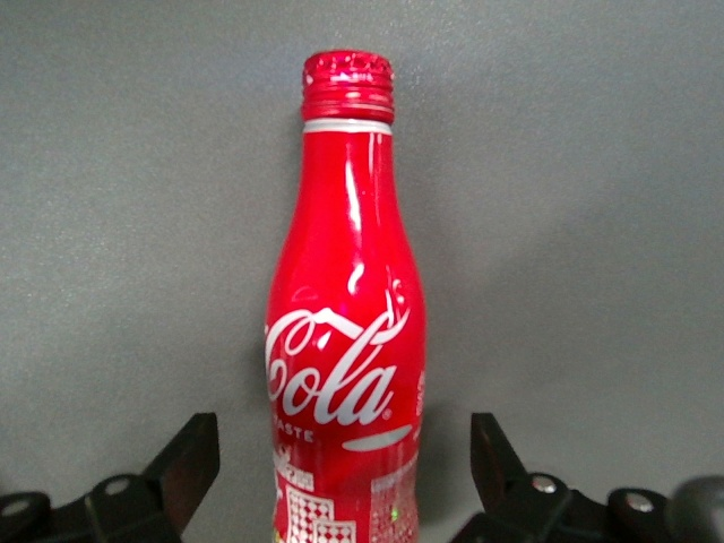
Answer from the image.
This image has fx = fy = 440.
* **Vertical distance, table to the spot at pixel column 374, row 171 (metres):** 0.04
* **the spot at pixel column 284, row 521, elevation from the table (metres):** 0.04
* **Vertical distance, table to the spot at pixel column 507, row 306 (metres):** 0.00
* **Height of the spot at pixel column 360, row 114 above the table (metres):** 0.04
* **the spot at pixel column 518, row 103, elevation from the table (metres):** 0.00
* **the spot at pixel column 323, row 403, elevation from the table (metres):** 0.05
